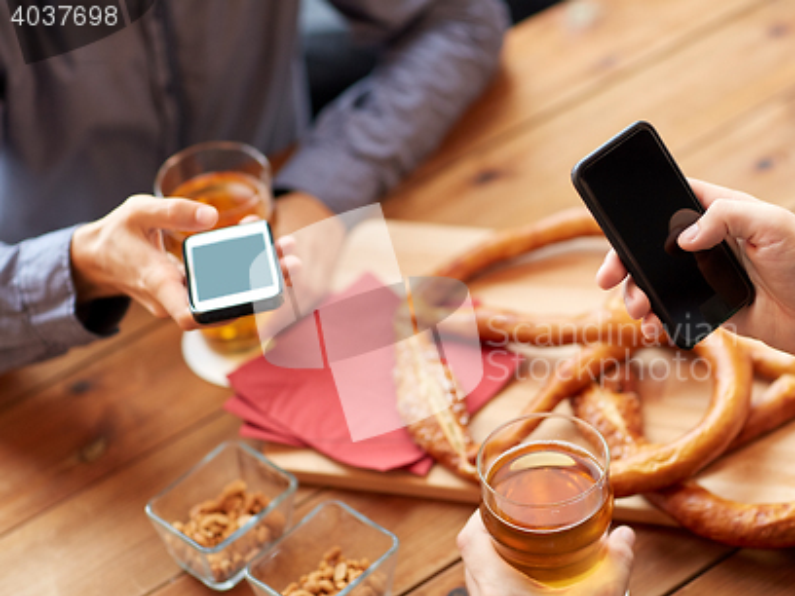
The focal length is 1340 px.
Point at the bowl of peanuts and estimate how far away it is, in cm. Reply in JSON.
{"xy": [326, 575], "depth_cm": 80.7}
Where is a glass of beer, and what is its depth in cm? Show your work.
Pixel: (230, 201)
Endpoints: (213, 143), (232, 351)
Size in pixels = √((232 − 213)² + (351 − 143)²) = 209 px
True size ≈ 15.5 cm
Depth = focal length × true size / size in pixels = 1340 × 15.5 / 209 = 99.4 cm
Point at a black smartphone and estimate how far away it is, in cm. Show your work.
Pixel: (653, 232)
Endpoints: (606, 143), (716, 328)
Size in pixels = √((716 − 606)² + (328 − 143)²) = 215 px
True size ≈ 13.0 cm
Depth = focal length × true size / size in pixels = 1340 × 13.0 / 215 = 81.0 cm
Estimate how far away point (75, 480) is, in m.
0.914
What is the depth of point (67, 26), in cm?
101.9
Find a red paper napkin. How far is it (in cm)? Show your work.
Pixel: (318, 392)
Endpoints: (225, 404), (513, 369)
Size in pixels = √((513 − 225)² + (404 − 369)²) = 290 px
True size ≈ 19.9 cm
Depth = focal length × true size / size in pixels = 1340 × 19.9 / 290 = 92.0 cm
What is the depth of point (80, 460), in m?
0.926
